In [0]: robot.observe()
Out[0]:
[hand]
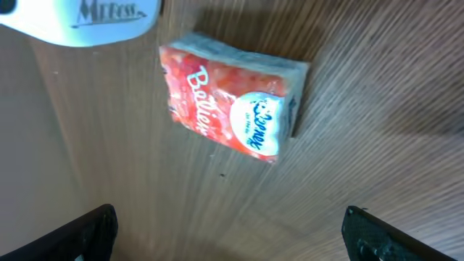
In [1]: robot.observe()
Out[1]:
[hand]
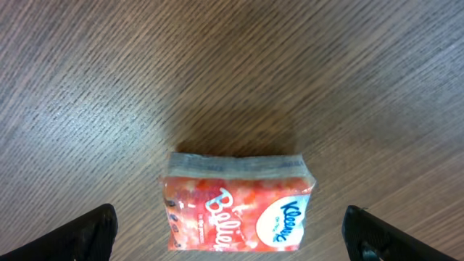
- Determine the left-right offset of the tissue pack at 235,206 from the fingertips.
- Right: 0.3 centimetres
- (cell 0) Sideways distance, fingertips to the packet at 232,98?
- Right: 0.1 centimetres
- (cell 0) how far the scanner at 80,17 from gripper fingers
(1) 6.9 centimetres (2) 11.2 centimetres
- 2
